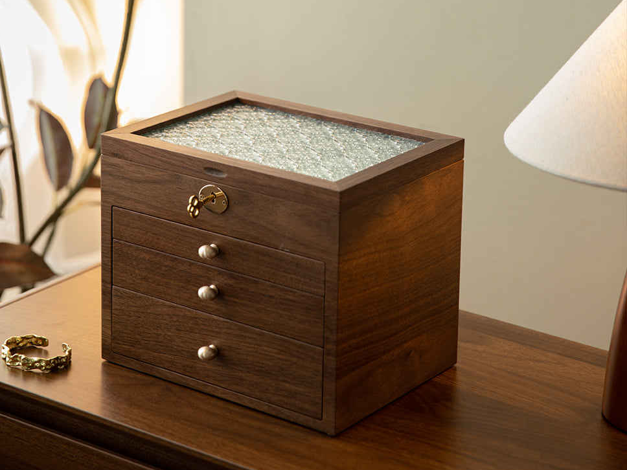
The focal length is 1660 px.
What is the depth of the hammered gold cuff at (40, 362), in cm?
146.3
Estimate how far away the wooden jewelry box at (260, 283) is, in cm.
138.8
